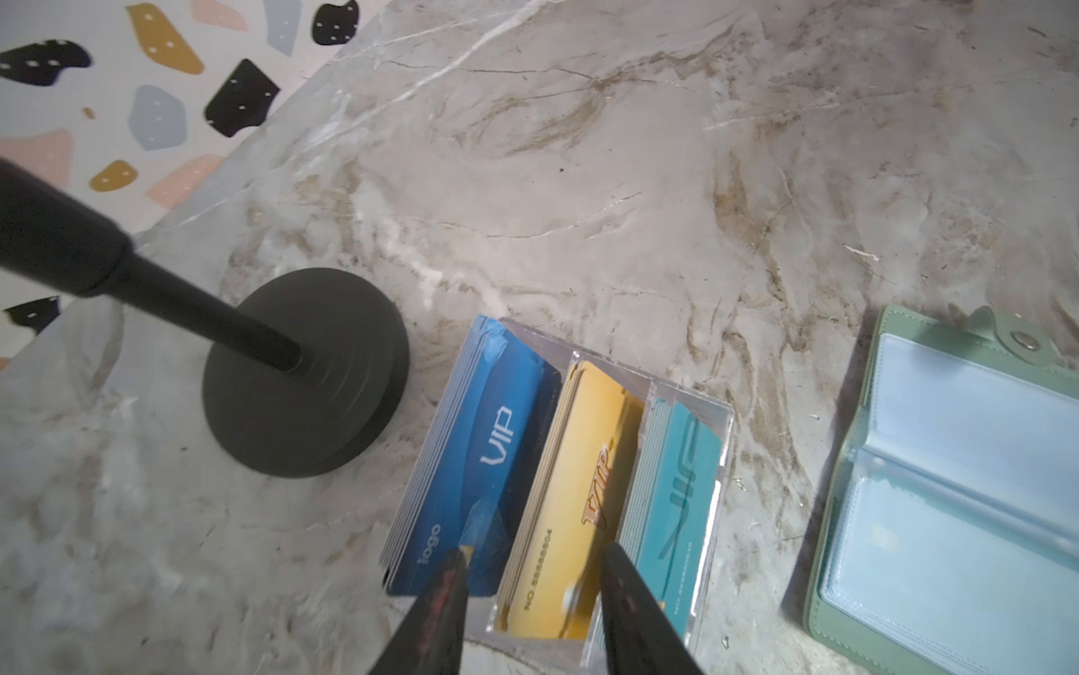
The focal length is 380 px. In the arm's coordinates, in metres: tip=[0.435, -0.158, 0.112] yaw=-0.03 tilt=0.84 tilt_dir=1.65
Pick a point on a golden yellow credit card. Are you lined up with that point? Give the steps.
Golden yellow credit card: pixel (556, 592)
Going straight down, the gripper lands at: (542, 559)
Offset right in the picture ≈ 0.004 m
Offset up in the picture ≈ -0.011 m
Picture right, in the arm's axes = (cos(yaw), sin(yaw)) = (cos(-0.03), sin(-0.03)) = (1.000, -0.030)
Picture up, in the arm's axes = (-sin(yaw), cos(yaw)) = (0.030, 1.000)
Move = offset right × picture right + offset up × picture up = 0.004 × (1.000, -0.030) + (-0.011) × (0.030, 1.000) = (0.004, -0.011) m
Goal = tip + move = (0.435, -0.158) + (0.004, -0.011) = (0.439, -0.169) m
Length of the move = √(0.004² + (-0.011)²) = 0.012 m
Lined up (within 0.02 m)? 0.012 < 0.02, so yes
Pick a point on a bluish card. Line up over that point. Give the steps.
Bluish card: pixel (474, 502)
Going straight down, the gripper lands at: (542, 559)
Offset right in the picture ≈ -0.024 m
Offset up in the picture ≈ 0.017 m
Picture right, in the arm's axes = (cos(yaw), sin(yaw)) = (cos(-0.03), sin(-0.03)) = (1.000, -0.030)
Picture up, in the arm's axes = (-sin(yaw), cos(yaw)) = (0.030, 1.000)
Move = offset right × picture right + offset up × picture up = -0.024 × (1.000, -0.030) + 0.017 × (0.030, 1.000) = (-0.023, 0.018) m
Goal = tip + move = (0.435, -0.158) + (-0.023, 0.018) = (0.412, -0.140) m
Length of the move = √((-0.023)² + 0.018²) = 0.029 m
Already lined up (within 0.02 m)? 0.029 ≥ 0.02, so no
